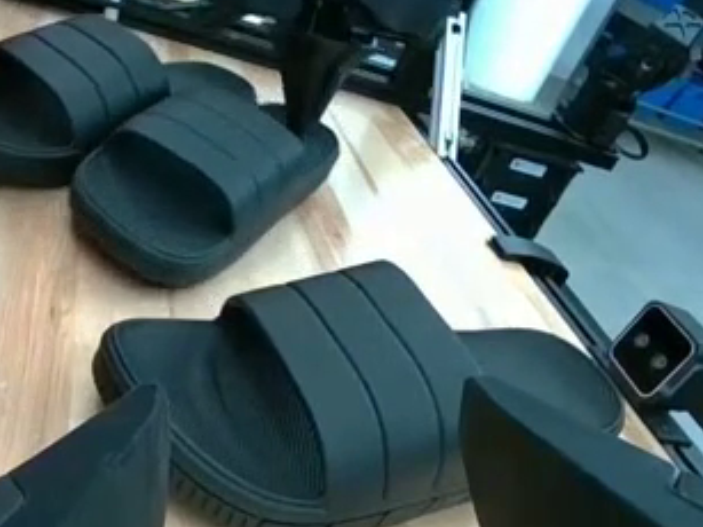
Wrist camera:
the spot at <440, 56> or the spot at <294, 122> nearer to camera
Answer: spot at <294, 122>
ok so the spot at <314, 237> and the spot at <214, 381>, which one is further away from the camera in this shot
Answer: spot at <314, 237>
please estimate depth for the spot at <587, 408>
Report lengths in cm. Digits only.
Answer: 37.2
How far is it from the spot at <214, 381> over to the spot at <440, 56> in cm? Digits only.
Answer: 55.5
